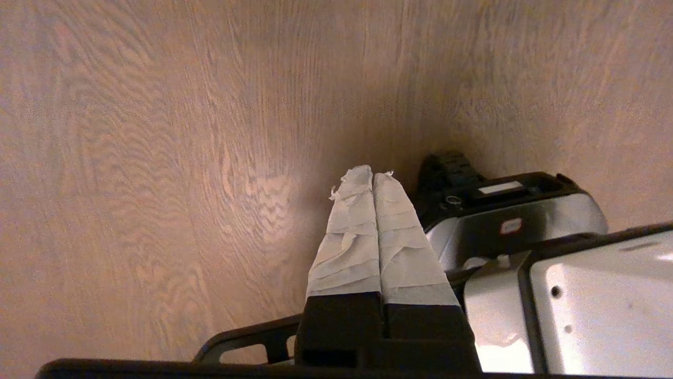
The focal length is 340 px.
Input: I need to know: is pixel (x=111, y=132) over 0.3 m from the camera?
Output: yes
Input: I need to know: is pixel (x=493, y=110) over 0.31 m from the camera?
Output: yes
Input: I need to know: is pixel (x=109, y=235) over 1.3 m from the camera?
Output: no
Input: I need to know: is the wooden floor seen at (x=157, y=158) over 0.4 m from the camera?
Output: yes
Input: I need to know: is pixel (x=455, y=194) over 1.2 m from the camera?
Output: no
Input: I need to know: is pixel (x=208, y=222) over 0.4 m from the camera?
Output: yes
